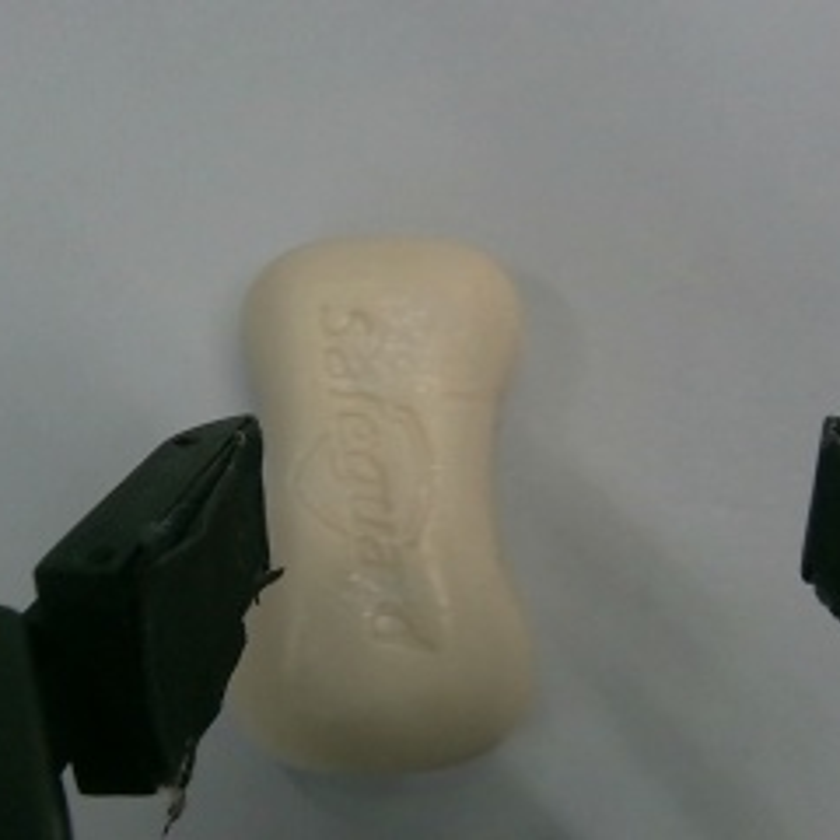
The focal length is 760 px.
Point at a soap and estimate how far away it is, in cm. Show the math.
Pixel: (383, 684)
Edges: (381, 239), (381, 771)
Apparent size = 771 - 239 = 532 px
True size: about 8.8 cm
Depth = focal length * true size / apparent size = 760 * 8.8 / 532 = 12.6 cm
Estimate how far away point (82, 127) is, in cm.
16.7
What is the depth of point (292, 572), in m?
0.12
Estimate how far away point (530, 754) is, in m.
0.14
